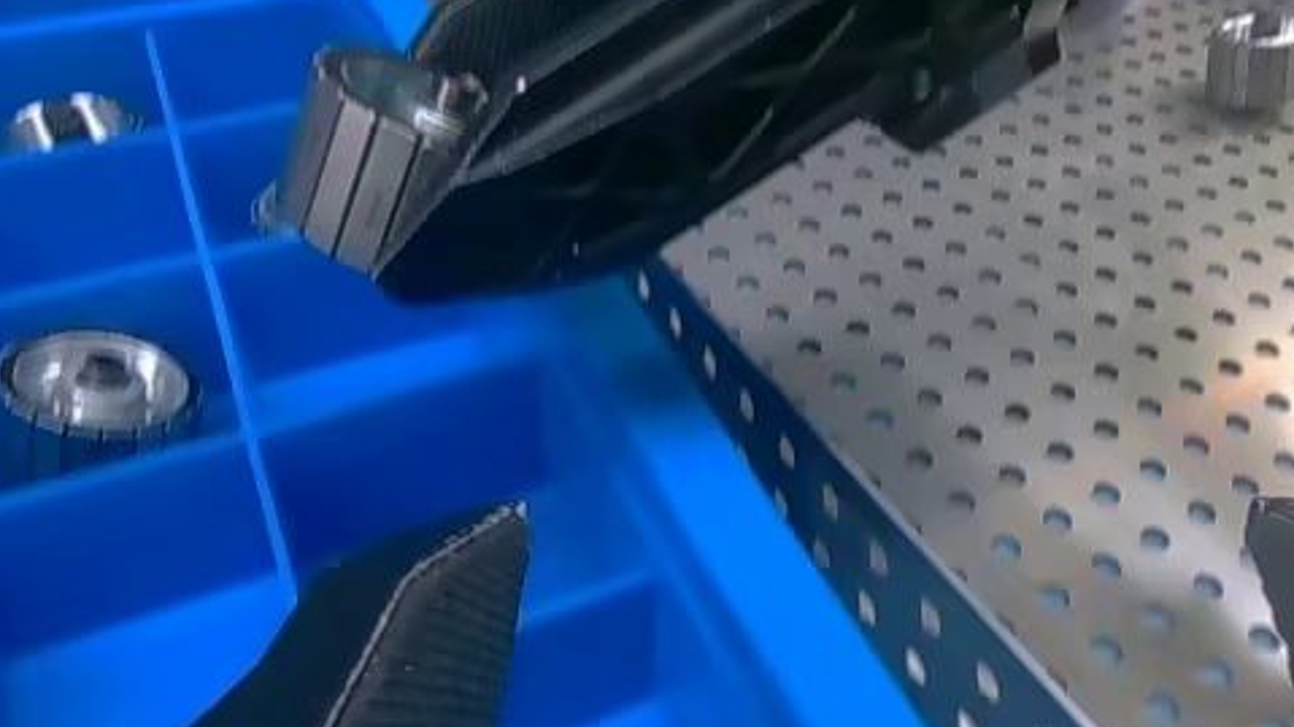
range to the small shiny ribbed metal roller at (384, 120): 4.9in
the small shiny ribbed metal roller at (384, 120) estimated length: 1.1in
